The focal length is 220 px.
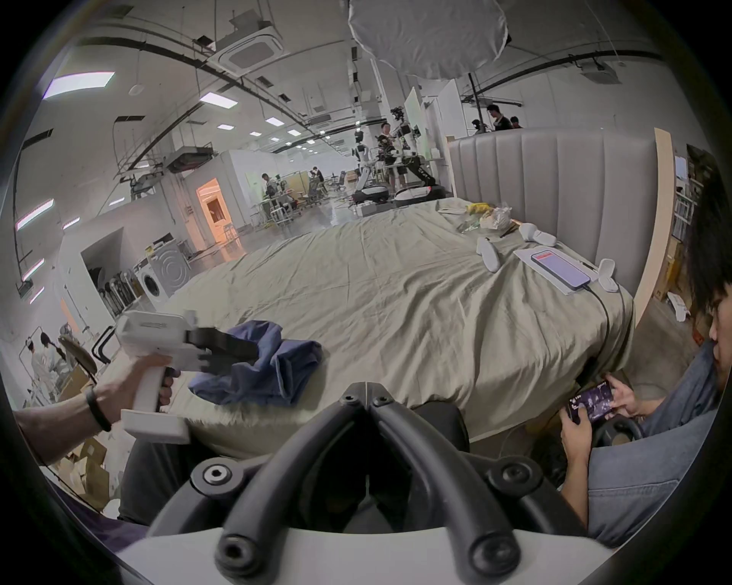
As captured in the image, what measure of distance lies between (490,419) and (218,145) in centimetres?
909.8

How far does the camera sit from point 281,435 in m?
0.270

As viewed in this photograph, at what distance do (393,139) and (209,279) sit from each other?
8.970ft

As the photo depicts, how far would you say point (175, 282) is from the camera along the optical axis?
2113 millimetres

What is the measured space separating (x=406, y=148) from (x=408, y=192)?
1.981 feet

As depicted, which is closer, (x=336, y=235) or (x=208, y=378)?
(x=208, y=378)

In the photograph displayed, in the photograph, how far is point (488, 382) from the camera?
0.826 ft

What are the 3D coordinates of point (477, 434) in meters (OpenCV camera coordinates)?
(0.179, 0.230, 0.271)

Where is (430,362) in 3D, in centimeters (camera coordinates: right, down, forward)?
(9.6, 10.5, 30.4)

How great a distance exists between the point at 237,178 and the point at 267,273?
23.007 ft

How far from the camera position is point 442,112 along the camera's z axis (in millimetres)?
2445

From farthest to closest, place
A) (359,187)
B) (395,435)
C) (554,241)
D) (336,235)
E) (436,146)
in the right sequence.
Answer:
(359,187), (436,146), (336,235), (554,241), (395,435)

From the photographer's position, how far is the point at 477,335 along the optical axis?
1.037ft

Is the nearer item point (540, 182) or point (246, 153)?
point (540, 182)

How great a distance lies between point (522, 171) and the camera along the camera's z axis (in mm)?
532

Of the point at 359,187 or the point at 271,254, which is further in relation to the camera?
the point at 359,187

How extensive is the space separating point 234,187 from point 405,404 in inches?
311.75

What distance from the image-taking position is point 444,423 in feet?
0.720

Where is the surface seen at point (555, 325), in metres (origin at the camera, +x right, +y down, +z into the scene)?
(0.326, 0.056, 0.277)

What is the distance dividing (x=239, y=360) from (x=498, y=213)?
0.810 metres

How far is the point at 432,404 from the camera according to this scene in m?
0.250

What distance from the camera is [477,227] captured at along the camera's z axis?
2.242ft

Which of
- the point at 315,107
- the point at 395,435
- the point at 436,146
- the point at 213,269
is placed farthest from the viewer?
the point at 315,107
